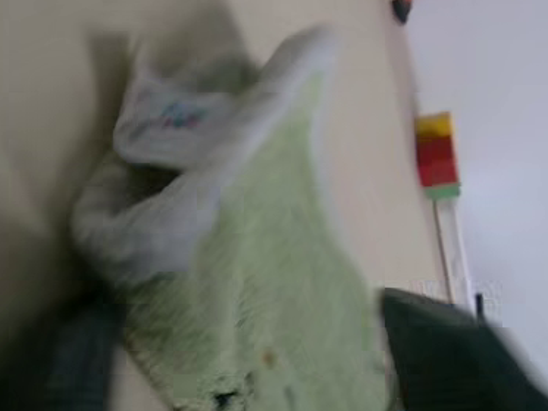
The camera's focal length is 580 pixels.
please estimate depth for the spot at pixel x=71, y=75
That's 9.5cm.

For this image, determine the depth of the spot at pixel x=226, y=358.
The camera is 10.7cm from the spot at pixel x=226, y=358.

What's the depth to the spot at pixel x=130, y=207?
8.9cm from the camera.

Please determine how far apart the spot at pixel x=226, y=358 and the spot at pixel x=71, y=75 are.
Around 5.8cm, point to point.

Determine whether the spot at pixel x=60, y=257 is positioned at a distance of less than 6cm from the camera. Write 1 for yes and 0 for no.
0

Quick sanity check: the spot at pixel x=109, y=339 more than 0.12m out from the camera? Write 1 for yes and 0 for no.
0

